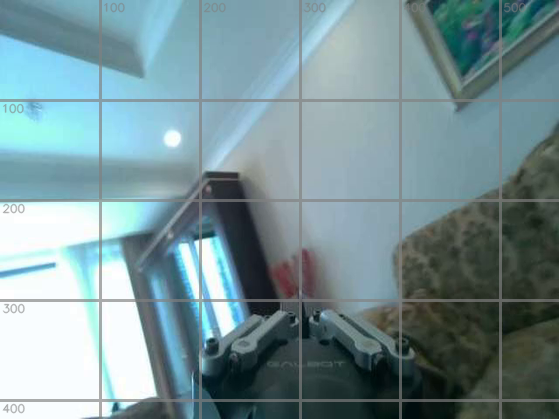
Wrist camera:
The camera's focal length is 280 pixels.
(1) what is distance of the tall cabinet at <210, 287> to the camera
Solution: 2.71 meters
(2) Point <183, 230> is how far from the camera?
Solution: 2.87 meters
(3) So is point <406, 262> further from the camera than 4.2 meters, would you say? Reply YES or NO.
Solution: NO
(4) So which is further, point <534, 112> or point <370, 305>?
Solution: point <370, 305>
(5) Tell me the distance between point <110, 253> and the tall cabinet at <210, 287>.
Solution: 1.68 meters
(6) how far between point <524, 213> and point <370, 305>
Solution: 1.06 meters
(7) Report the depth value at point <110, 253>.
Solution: 3.51 meters
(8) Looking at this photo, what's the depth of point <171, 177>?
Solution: 3.20 meters
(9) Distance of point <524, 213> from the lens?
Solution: 1.37 meters
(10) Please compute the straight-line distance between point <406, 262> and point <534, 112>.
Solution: 0.92 meters
